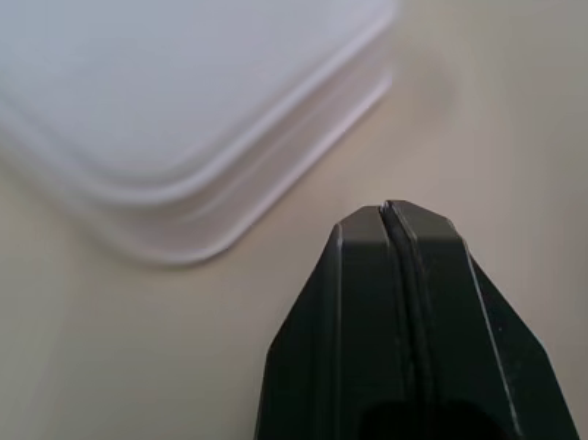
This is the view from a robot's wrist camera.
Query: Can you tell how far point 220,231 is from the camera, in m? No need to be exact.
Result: Estimated at 0.11 m.
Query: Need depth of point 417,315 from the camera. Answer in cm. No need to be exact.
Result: Depth: 6 cm.
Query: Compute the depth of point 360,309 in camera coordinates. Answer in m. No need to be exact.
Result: About 0.06 m from the camera.
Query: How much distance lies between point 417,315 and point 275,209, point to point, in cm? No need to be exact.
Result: About 6 cm apart.
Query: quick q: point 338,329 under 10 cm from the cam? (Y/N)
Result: Y
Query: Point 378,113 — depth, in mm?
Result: Roughly 132 mm.
